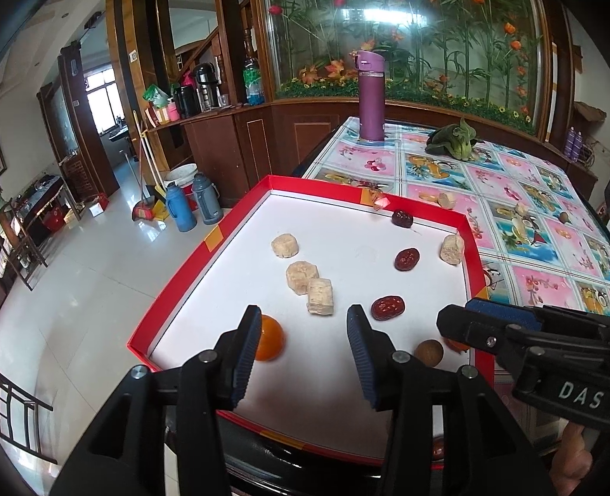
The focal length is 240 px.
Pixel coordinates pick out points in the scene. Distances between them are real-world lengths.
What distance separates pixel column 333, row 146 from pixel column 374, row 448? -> 48.7 cm.
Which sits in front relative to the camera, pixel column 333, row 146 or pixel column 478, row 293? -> Pixel column 478, row 293.
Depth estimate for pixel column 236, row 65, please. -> 112.9 cm.
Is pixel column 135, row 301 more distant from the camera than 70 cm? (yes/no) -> Yes.
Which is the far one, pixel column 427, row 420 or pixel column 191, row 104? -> Pixel column 191, row 104.
